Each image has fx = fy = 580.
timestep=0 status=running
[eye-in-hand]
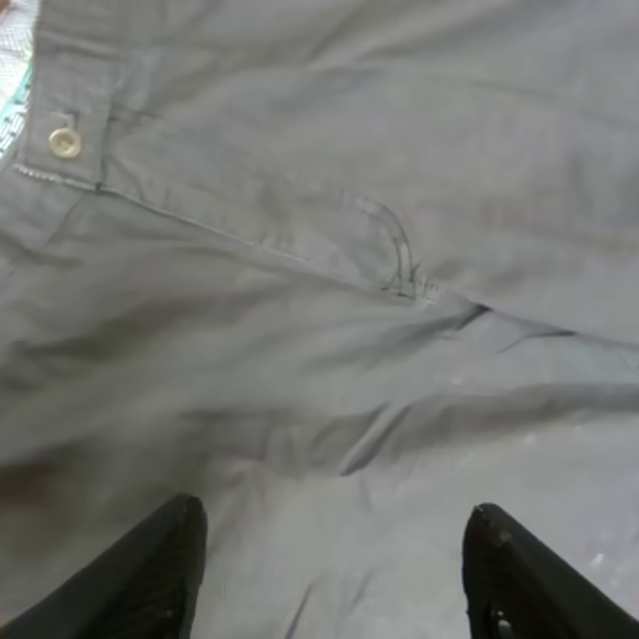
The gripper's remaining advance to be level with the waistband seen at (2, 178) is 20.3 centimetres.
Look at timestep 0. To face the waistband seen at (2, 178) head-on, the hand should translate 16.0 centimetres to the left and 1.4 centimetres up.
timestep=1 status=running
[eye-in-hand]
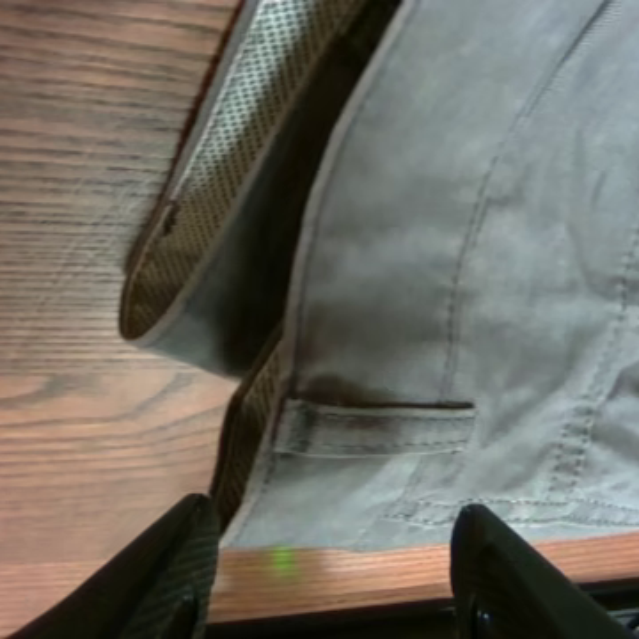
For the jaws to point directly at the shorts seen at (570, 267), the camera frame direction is up.
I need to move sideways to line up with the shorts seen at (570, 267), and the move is 6.2 centimetres to the right.
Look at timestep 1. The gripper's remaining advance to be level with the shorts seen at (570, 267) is 7.2 centimetres.
